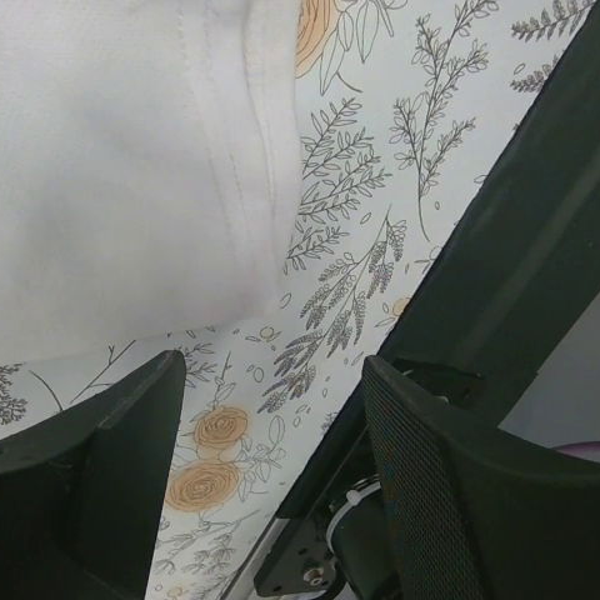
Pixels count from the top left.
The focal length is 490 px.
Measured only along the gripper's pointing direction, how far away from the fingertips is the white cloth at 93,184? 0.047m
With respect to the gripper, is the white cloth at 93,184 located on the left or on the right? Left
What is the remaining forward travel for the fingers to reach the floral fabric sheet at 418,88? 0.090m
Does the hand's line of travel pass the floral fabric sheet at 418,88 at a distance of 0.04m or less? No
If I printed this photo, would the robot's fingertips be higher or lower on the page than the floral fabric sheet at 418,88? Lower
